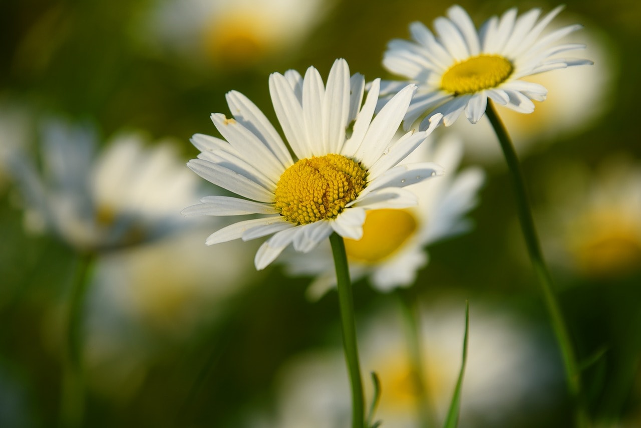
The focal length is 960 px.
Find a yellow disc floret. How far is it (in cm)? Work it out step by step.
Position in the image: (318, 188)
Edge pixels: (276, 205), (364, 169)
Apparent span = √((364 − 276)² + (205 − 169)²) = 95 px
Actual span ≈ 1.7 cm
Depth = focal length × actual span / apparent span = 960 × 1.7 / 95 = 17.2 cm
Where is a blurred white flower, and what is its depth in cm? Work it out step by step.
Position in the image: (476, 63)
Edge pixels: (382, 84), (581, 43)
Apparent span = √((581 − 382)² + (84 − 43)²) = 203 px
Actual span ≈ 4.0 cm
Depth = focal length × actual span / apparent span = 960 × 4.0 / 203 = 18.9 cm
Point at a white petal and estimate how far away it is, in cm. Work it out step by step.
Position in the image: (228, 207)
Edge pixels: (181, 211), (277, 208)
Apparent span = √((277 − 181)² + (211 − 208)²) = 96 px
Actual span ≈ 1.7 cm
Depth = focal length × actual span / apparent span = 960 × 1.7 / 96 = 17.0 cm
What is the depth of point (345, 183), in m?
0.173
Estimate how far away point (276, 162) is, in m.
0.185
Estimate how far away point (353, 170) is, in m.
0.176
